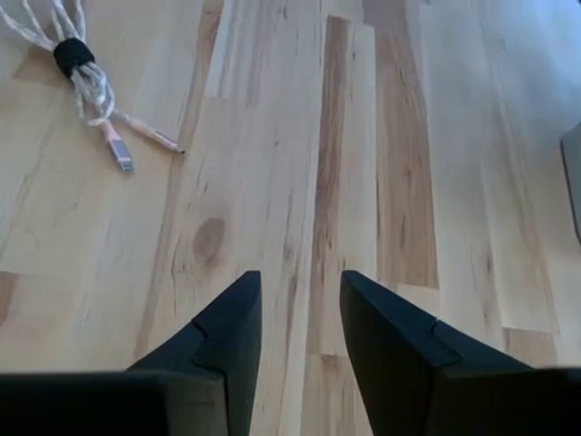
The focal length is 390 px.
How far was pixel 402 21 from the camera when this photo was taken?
36.2cm

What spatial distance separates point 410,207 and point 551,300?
116 millimetres

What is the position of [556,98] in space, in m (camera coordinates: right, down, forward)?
(0.242, -0.109, 0.368)

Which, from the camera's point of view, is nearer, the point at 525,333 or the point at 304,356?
the point at 304,356

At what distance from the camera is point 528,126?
345 millimetres

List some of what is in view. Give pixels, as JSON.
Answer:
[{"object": "pale bundled USB cable", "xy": [80, 63]}]

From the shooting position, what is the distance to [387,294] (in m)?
0.09

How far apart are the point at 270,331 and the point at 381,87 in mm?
215

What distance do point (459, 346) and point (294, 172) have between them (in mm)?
215

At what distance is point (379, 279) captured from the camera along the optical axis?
0.26 meters

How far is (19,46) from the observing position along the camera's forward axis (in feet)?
0.85

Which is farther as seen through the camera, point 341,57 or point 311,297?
point 341,57

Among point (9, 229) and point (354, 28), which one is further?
point (354, 28)

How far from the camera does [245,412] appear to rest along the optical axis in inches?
3.06

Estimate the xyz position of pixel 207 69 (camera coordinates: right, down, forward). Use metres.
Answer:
(-0.062, -0.111, 0.289)

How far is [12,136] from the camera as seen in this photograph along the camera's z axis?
23.4 cm

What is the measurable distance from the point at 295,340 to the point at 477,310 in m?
0.13

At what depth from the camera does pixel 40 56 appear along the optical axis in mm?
260
